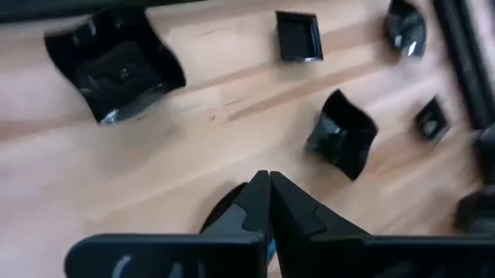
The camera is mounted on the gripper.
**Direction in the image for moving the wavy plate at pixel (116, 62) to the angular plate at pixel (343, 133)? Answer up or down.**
down

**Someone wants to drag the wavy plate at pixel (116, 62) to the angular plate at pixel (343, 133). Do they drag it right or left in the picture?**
right

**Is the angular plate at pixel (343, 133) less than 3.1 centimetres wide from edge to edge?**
no

